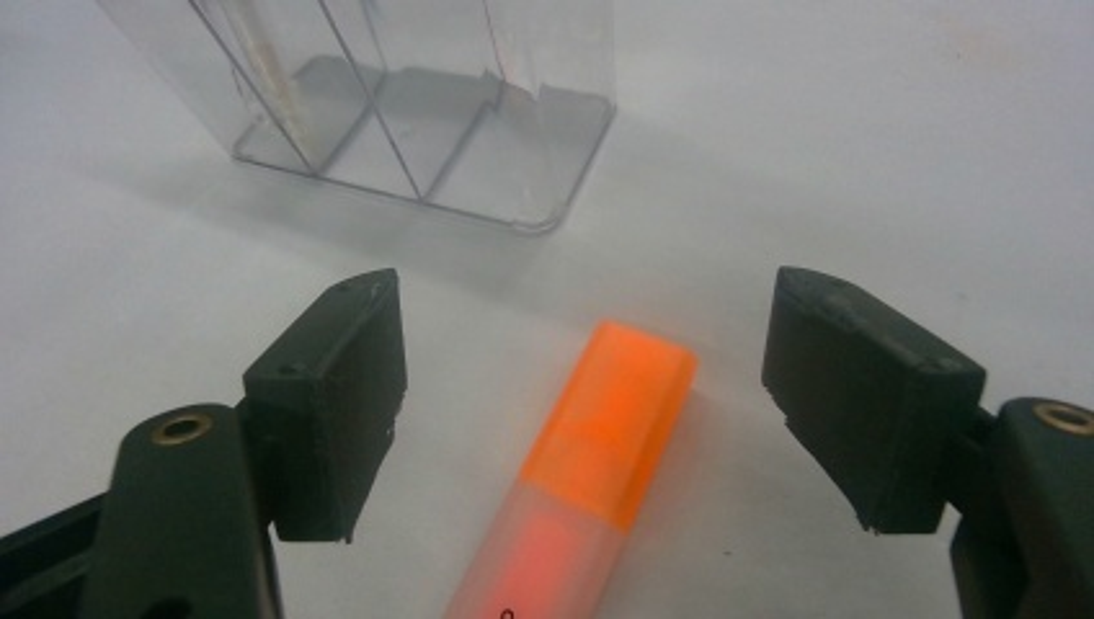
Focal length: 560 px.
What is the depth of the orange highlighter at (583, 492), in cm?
10.9
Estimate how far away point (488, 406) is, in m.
0.136
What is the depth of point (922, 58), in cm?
17.7
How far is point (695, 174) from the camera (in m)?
0.164
